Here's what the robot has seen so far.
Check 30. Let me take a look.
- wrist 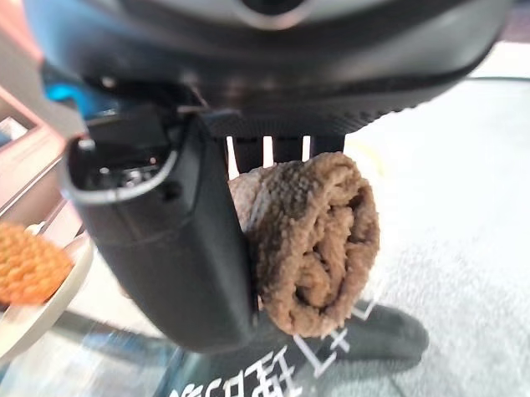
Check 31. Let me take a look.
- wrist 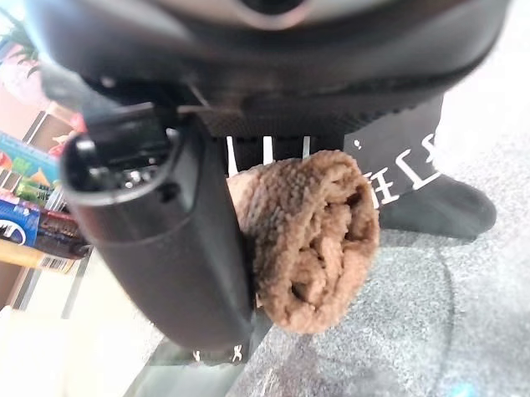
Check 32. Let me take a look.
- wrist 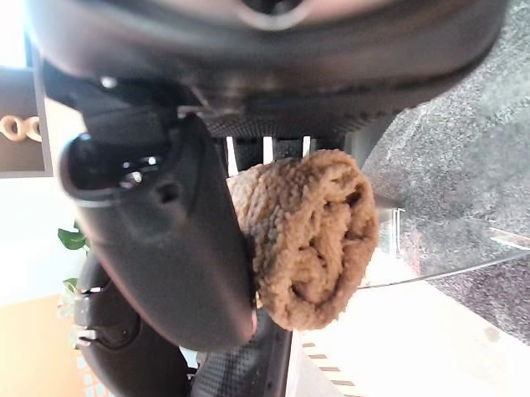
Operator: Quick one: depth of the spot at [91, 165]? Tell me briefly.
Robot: About 5.6 cm from the camera.
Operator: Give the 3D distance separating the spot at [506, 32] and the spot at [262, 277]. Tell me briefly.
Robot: Estimated: 61.4 cm.
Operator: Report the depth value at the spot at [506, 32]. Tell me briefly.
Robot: Around 42.5 cm.
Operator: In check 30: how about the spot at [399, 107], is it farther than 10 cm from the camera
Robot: Nope.
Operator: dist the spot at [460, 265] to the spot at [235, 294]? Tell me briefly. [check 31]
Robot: 44.2 cm or so.
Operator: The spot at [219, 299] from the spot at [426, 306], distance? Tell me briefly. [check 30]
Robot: Roughly 8.8 cm.
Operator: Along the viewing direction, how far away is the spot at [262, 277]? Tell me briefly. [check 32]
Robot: Roughly 8.0 cm from the viewpoint.
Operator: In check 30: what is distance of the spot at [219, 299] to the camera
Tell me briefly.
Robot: The spot at [219, 299] sits about 6.5 cm away.
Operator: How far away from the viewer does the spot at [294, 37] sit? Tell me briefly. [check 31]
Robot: Its depth is about 4.4 cm.
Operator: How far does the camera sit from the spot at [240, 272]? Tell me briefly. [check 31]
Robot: The camera is 7.2 cm from the spot at [240, 272].
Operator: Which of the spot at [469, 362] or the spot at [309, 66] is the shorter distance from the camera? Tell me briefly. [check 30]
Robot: The spot at [309, 66] sits closer.
